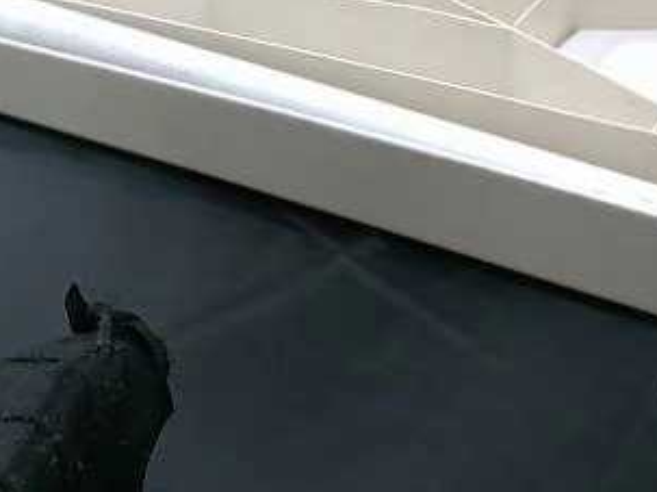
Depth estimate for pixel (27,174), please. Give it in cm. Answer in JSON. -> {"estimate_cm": 31.8}
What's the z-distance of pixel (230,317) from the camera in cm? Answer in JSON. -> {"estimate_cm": 24.9}
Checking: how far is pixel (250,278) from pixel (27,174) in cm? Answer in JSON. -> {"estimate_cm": 10.4}
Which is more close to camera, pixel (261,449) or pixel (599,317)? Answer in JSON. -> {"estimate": "pixel (261,449)"}
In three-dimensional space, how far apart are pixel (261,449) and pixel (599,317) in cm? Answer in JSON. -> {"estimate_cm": 10.4}
